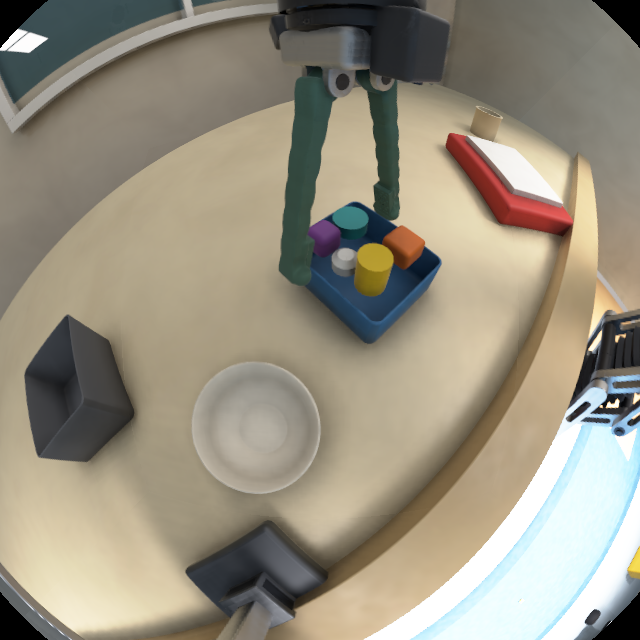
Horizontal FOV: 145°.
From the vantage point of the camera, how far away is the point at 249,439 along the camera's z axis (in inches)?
9.00

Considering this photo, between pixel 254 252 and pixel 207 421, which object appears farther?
pixel 254 252

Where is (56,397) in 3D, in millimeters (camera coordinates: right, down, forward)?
(-405, 119, 223)

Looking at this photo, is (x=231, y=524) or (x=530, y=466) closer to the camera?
(x=530, y=466)

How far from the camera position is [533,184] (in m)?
0.33

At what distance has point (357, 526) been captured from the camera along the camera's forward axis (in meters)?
0.19

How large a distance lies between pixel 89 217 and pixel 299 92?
30.12 inches

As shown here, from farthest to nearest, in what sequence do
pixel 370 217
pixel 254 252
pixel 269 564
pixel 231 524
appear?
pixel 254 252, pixel 370 217, pixel 231 524, pixel 269 564

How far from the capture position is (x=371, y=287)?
223mm

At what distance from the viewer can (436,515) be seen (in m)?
0.15

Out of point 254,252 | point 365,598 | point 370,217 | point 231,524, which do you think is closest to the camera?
point 365,598

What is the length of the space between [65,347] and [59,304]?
0.23 metres

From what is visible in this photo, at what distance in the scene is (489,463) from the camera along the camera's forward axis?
166 mm

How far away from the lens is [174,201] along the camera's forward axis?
1.385 feet

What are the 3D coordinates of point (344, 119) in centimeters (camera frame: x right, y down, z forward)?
(7.0, -57.0, 56.1)

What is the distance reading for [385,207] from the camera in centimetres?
21.0

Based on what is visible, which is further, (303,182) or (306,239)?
(306,239)

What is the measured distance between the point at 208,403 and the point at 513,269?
0.45 m

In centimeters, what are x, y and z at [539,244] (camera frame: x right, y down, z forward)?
(41.8, -14.4, 33.9)

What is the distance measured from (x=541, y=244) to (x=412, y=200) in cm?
27.7

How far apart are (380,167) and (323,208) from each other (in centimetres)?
21.4

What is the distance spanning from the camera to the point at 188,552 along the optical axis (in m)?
0.17

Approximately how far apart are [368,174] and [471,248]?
9.19 inches
